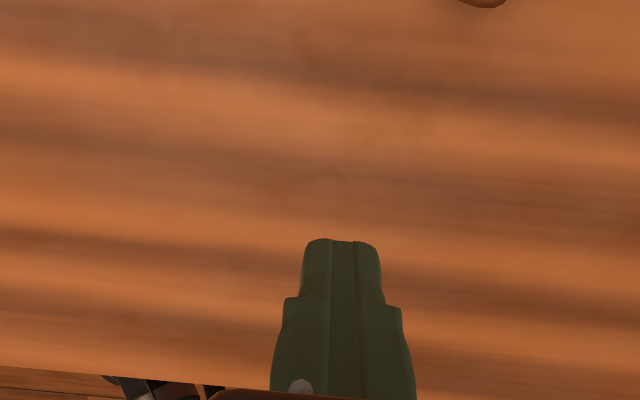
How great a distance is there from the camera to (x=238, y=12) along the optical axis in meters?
0.19

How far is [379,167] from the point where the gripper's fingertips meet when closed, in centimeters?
6.5

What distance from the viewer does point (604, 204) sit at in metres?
0.22

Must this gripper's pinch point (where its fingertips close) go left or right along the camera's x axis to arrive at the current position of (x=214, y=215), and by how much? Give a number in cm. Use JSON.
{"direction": "left", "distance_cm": 5.2}

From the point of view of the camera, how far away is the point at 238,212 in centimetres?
23.8

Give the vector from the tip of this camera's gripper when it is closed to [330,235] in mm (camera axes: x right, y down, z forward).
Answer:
(-1, -4, 74)

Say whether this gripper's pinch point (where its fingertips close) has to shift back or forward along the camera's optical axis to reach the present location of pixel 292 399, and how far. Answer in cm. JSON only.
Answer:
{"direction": "back", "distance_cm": 12.0}

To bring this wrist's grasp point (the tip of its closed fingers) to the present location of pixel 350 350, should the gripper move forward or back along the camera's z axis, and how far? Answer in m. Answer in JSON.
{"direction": "back", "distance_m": 0.056}

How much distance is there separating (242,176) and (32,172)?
9.0 centimetres

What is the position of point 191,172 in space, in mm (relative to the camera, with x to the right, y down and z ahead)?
(-53, -11, 228)

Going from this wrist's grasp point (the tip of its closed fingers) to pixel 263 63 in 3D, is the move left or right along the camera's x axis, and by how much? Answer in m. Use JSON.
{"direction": "left", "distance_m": 0.027}

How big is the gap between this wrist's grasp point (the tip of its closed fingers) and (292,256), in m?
0.08

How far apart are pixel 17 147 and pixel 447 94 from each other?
0.572ft

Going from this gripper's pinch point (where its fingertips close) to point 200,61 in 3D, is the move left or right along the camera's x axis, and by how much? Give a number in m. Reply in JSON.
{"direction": "left", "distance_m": 0.050}

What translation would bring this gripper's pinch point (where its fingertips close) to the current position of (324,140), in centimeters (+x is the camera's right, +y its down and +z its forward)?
(-0.4, -4.3, 4.8)

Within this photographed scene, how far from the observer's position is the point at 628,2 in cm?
18.0

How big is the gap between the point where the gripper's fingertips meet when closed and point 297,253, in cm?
8.3

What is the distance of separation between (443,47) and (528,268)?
11.1 centimetres

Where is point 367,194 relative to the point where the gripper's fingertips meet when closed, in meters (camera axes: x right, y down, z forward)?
(0.014, -0.022, 0.061)

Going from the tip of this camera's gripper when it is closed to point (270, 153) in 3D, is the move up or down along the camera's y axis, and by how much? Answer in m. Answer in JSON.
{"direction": "up", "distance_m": 0.039}
